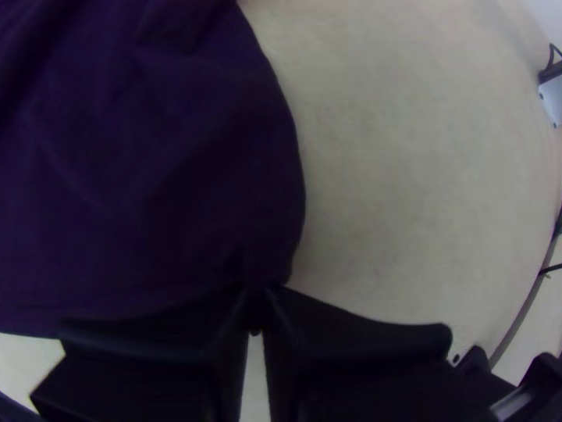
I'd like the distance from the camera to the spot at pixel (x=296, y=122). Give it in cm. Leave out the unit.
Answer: 13.0
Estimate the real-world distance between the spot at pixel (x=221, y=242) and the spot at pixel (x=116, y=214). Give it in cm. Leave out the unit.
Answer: 5.3
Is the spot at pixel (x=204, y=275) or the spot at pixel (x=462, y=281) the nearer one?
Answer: spot at pixel (x=204, y=275)
